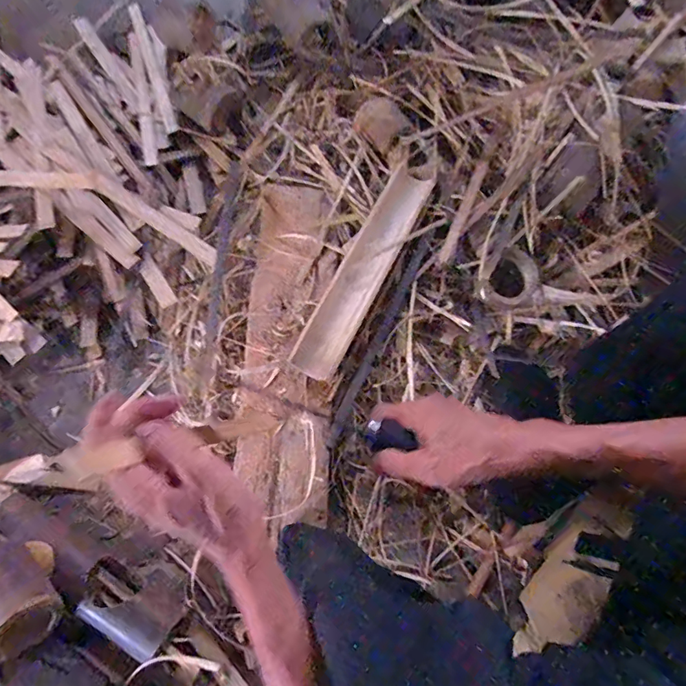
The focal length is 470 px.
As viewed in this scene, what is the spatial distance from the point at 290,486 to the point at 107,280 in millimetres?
387

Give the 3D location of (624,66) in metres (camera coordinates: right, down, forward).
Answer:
(0.429, -0.421, 0.723)

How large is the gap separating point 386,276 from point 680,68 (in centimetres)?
59.9

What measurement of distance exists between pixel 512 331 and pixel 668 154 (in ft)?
1.239

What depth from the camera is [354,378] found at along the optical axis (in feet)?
2.062

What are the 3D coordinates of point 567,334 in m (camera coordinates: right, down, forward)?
(0.322, -0.012, 0.678)

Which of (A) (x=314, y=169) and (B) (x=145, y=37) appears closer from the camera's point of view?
(A) (x=314, y=169)

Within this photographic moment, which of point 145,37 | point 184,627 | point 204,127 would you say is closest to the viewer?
point 184,627

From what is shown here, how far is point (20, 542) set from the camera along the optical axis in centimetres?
55.6

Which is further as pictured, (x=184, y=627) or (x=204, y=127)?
(x=204, y=127)

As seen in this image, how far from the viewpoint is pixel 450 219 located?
67.5 centimetres

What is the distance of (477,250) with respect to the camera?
0.675 metres

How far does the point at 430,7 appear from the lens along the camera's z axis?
74.7 cm

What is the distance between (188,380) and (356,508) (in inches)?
11.36

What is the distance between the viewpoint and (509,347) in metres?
0.665

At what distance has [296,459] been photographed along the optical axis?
58.6cm

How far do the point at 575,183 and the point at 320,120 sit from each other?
39.9cm

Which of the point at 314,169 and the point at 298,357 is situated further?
the point at 314,169

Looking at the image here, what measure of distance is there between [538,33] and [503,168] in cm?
21.0

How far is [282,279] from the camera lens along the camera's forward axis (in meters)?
0.666

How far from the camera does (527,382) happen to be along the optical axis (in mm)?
649

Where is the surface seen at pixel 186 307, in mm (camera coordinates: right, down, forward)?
(-224, -51, 676)

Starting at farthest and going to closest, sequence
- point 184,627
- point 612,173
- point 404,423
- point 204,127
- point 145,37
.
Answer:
point 145,37, point 204,127, point 612,173, point 184,627, point 404,423
